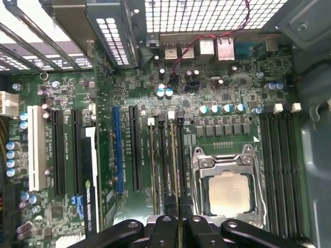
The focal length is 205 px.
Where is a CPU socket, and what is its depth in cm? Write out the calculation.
Location: (227, 194)
Endpoints: (193, 189), (261, 185)
Size in pixels = √((261 - 193)² + (189 - 185)²) = 68 px
True size ≈ 7.5 cm
Depth = focal length × true size / size in pixels = 205 × 7.5 / 68 = 22.6 cm
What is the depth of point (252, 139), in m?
0.23
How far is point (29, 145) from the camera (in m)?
0.20
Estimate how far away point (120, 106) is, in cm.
22.4
